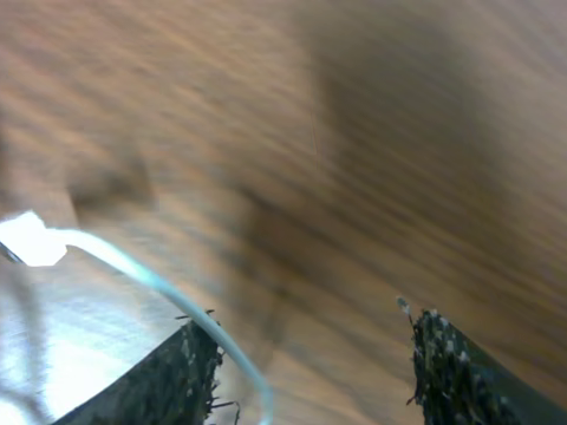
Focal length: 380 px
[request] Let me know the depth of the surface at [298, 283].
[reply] 15.7 centimetres
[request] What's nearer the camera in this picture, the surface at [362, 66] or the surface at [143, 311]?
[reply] the surface at [143, 311]
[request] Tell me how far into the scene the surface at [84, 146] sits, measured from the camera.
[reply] 14.7 centimetres
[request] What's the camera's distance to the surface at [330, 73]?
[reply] 16.8 centimetres
